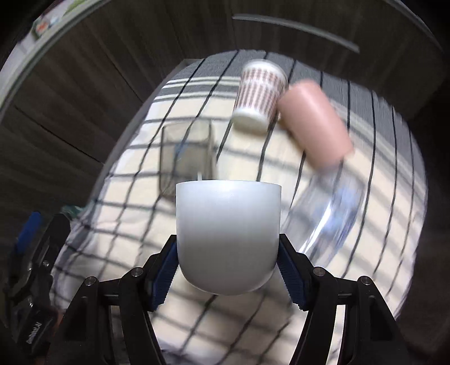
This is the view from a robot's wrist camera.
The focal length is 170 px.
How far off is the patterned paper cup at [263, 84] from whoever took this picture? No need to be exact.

~19 cm.

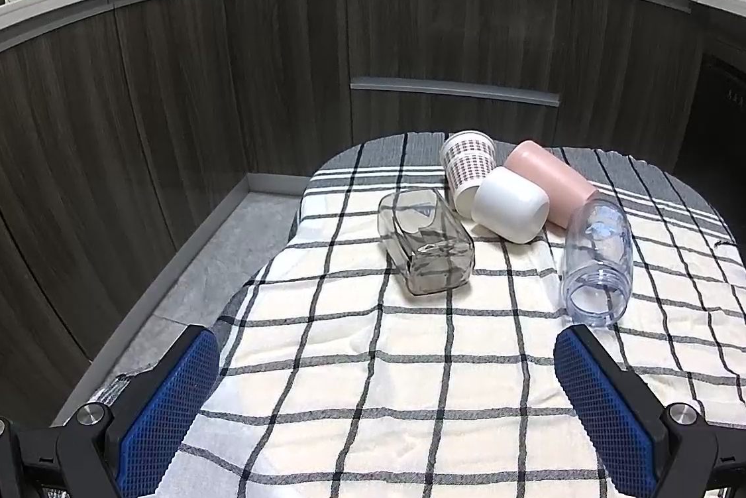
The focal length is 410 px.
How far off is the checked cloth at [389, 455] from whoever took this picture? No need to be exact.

~23 cm.

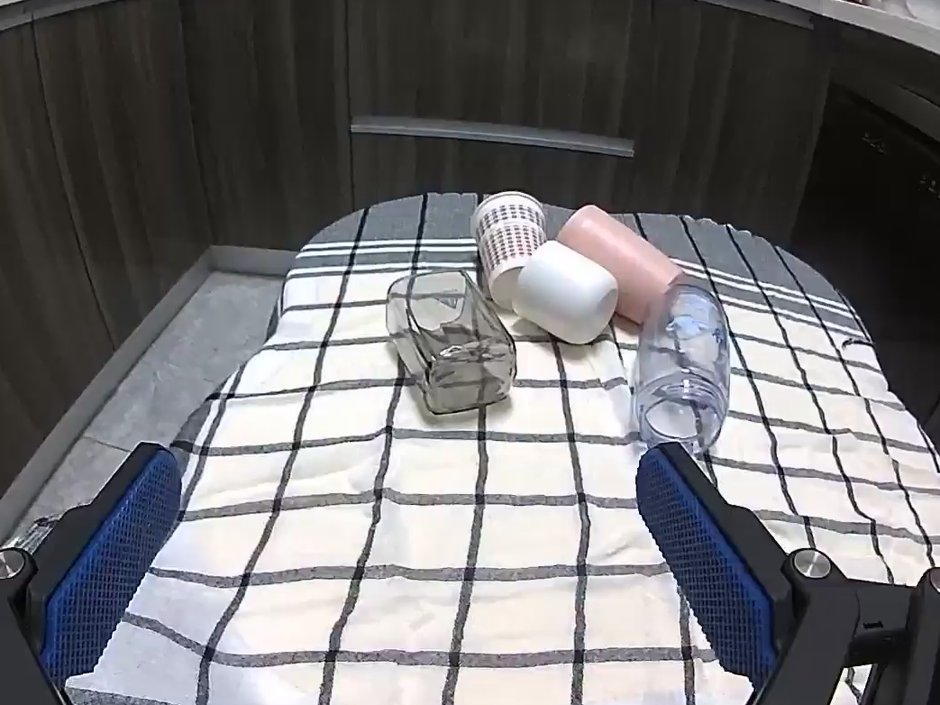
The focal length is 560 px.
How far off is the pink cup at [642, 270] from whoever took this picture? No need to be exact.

~43 cm.

